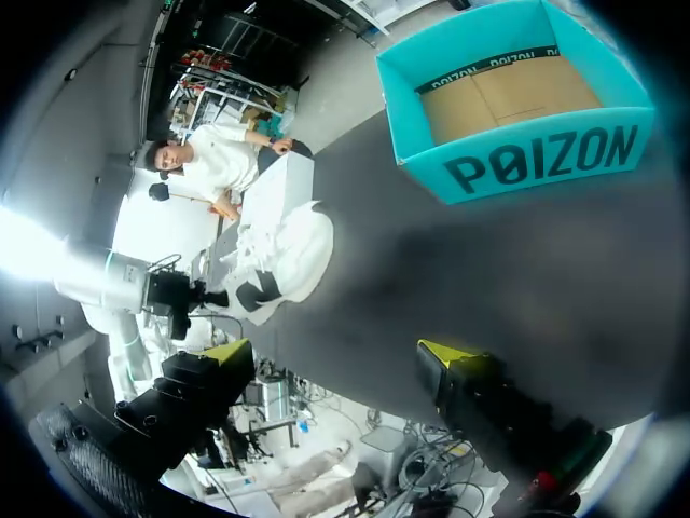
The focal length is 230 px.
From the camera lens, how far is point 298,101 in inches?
108.67

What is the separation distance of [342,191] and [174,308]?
467 mm

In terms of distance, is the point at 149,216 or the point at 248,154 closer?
the point at 248,154

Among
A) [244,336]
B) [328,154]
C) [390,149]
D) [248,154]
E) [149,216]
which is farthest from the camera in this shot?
[149,216]

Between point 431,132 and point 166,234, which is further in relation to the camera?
point 166,234

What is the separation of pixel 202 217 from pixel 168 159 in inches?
160.91

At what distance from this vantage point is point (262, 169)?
136.9 cm

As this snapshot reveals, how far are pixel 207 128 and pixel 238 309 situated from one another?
1.306m

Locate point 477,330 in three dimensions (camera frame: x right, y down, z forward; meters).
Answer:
(0.216, 0.107, 0.295)

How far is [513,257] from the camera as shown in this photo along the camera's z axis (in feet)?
0.864

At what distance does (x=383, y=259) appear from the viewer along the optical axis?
451mm

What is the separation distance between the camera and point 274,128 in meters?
2.863

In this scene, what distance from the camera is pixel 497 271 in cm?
28.2

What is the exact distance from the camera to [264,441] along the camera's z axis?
2.396m

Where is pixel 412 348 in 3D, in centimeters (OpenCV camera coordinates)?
(13.5, 15.6, 37.6)

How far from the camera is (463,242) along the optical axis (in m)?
0.331

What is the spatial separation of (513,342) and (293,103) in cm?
364.7
